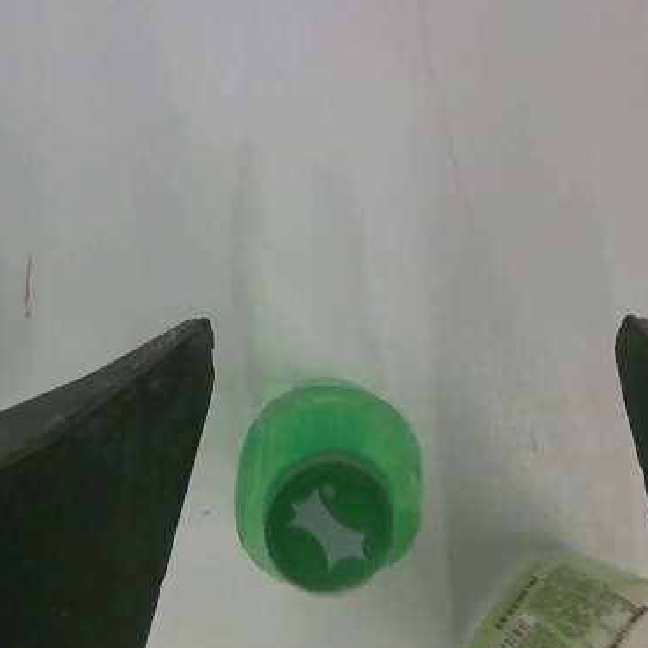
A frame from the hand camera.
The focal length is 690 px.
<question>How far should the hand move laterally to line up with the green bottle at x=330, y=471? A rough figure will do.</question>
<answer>22 millimeters left</answer>
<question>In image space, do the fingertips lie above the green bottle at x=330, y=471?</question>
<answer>yes</answer>
